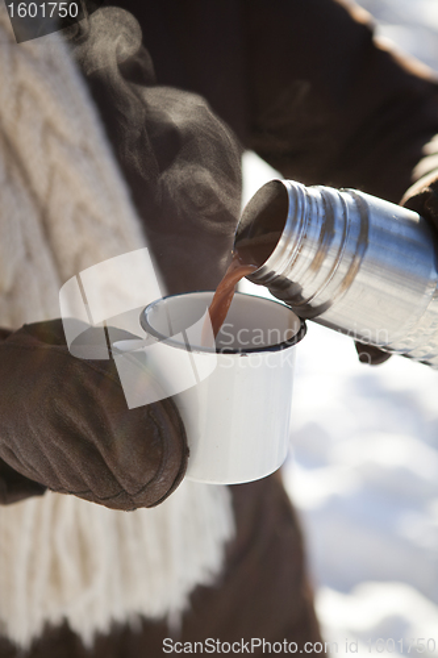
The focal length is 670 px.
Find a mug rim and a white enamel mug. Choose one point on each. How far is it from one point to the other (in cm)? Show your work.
Mug rim: pixel (222, 350), depth ≈ 30.4 cm
White enamel mug: pixel (226, 382), depth ≈ 31.4 cm
Offset in the image plane ≈ 1.5 cm
Depth offset = 31.4 - 30.4 = 1.0 cm
Distance = √(offset in the image plane² + depth offset²) = √(1.5² + 1.0²) = 1.8 cm
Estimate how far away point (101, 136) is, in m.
0.444
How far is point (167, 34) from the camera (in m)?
0.483
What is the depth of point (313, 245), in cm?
30.7
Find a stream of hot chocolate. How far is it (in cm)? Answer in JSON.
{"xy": [225, 295], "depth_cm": 35.8}
